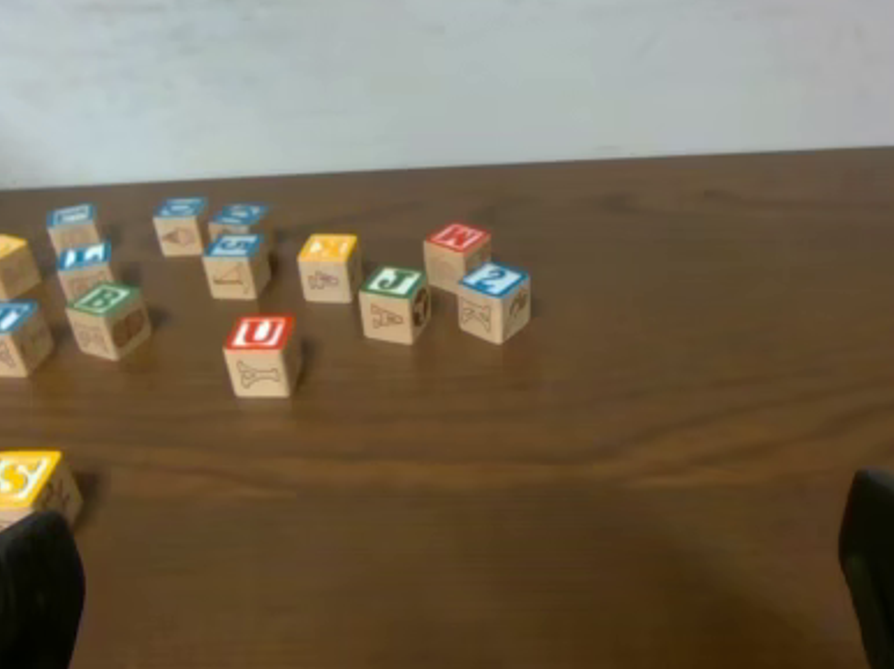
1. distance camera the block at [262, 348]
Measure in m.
0.369
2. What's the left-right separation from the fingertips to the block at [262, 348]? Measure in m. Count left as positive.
0.087
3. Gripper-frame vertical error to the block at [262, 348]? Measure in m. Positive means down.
0.110
